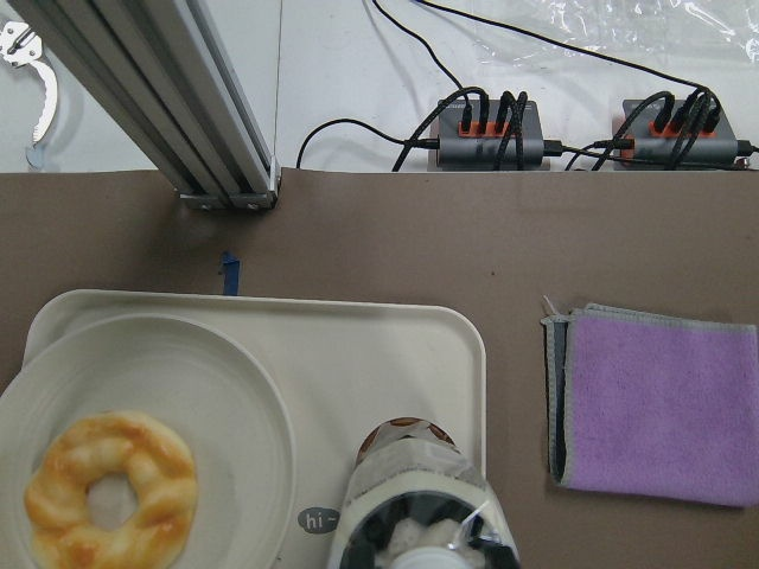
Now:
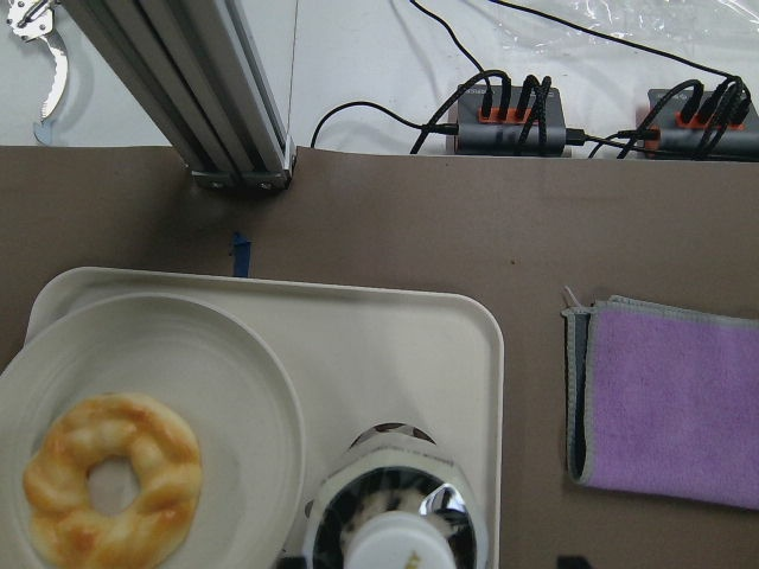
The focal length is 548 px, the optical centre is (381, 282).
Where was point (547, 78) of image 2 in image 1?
[523, 94]
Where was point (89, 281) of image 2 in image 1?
[83, 303]
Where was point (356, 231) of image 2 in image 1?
[341, 248]
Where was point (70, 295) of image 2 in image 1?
[65, 317]
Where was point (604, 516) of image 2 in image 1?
[586, 516]
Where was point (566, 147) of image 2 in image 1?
[544, 158]
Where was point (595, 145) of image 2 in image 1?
[573, 155]
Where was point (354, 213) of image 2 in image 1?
[338, 230]
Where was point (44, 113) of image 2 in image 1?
[35, 137]
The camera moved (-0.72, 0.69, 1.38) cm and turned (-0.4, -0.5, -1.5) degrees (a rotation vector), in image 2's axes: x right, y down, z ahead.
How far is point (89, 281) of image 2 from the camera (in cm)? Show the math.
In image 1: (83, 303)
Lens distortion: small
Without the rotation = (83, 303) rotated by (0.4, 0.5, 1.5) degrees = (89, 291)
Shift in y = 291 - 281 = 10 px
Pixels from centre = 291 - 282 = 9 px
Depth = (focal length · move down - pixels from centre · move ahead) / shift = (548 · 0.69 - 9 · 1.38) / 10 = (378.12 - 12.42) / 10 = 365.7 / 10 = 36.6 cm
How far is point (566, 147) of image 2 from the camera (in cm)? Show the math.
In image 1: (544, 158)
Lens distortion: small
Without the rotation = (544, 158) rotated by (0.4, 0.5, 1.5) degrees = (553, 158)
Shift in x = 553 - 566 = -13 px
Pixels from centre = 553 - 381 = 172 px
Depth = (focal length · move right - pixels from centre · move ahead) / shift = (548 · (-0.72) - 172 · 1.38) / (-13) = (-394.56 - 237.36) / (-13) = -631.92 / (-13) = 48.6 cm
